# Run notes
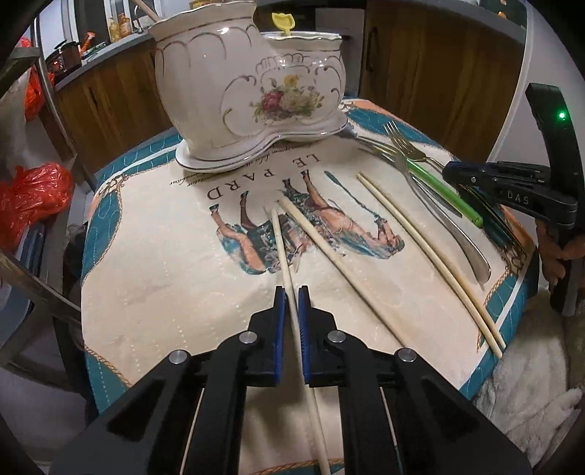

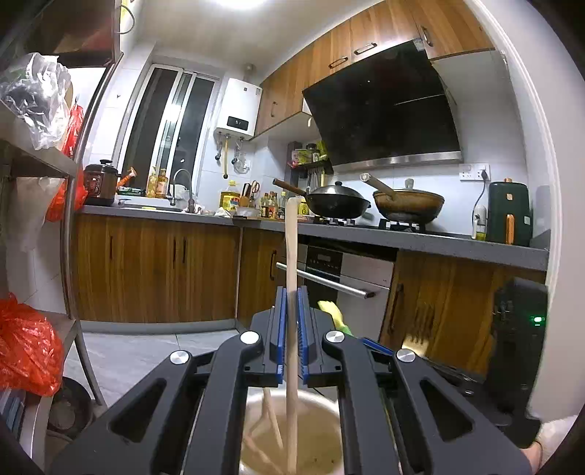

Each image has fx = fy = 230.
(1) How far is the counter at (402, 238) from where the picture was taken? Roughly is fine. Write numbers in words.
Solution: Fifty-four centimetres
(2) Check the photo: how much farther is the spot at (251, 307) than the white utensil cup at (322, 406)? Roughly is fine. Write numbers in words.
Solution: One hundred seventeen centimetres
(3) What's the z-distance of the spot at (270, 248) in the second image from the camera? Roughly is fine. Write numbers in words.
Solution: One hundred fifteen centimetres
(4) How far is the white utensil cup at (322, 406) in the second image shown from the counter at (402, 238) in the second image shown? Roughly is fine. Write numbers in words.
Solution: Fifty-two centimetres
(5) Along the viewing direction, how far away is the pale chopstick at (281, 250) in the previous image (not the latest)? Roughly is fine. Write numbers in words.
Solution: Fifteen centimetres
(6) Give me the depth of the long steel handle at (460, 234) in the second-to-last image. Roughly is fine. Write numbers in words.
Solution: Fifteen centimetres
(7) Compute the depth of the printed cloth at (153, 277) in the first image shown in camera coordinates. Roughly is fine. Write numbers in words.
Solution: Fourteen centimetres
